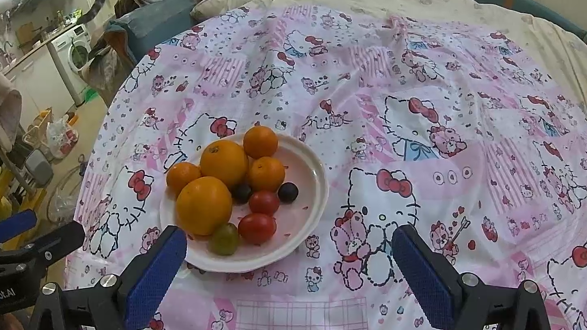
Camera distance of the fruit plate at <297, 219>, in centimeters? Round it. 26 cm
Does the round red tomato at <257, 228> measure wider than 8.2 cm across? no
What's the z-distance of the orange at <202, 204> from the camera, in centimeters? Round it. 24 cm
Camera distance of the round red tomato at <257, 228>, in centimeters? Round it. 24 cm
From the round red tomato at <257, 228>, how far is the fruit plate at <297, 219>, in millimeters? 46 mm
